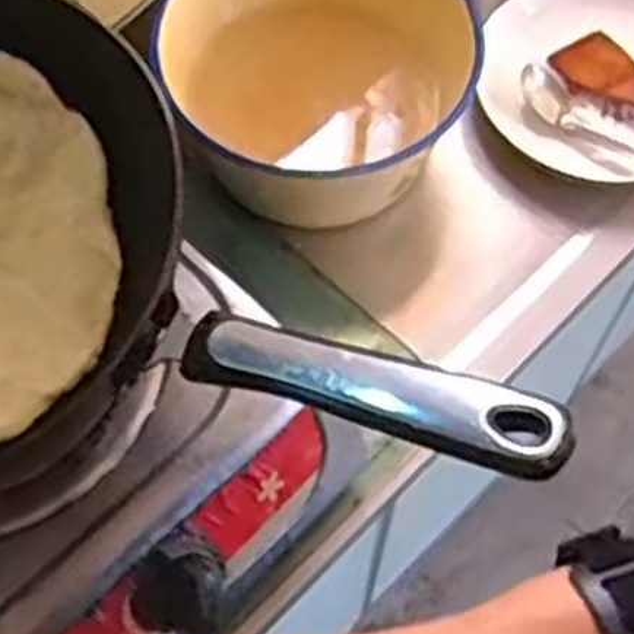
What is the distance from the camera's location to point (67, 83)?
65.9 cm

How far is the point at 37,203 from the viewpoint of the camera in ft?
2.122

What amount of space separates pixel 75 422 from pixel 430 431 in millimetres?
259

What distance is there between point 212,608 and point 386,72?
1.437 ft

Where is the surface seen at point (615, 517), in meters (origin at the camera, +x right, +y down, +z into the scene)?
(0.465, 0.312, 1.730)

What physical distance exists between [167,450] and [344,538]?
15.4 cm

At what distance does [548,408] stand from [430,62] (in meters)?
0.445

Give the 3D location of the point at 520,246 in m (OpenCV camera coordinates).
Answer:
(0.161, -0.056, 0.872)

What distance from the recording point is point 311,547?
72.6 centimetres

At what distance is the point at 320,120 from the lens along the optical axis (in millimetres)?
870

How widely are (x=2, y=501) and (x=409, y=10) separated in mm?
454

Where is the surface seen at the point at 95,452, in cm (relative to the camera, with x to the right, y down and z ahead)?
(-12.9, 7.8, 64.0)

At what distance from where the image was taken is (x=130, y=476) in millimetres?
645

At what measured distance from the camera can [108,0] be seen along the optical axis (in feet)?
2.618

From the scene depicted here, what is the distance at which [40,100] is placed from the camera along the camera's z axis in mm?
654

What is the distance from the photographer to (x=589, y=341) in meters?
1.791

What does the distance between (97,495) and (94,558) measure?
3.6 centimetres

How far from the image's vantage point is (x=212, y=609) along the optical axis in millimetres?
604
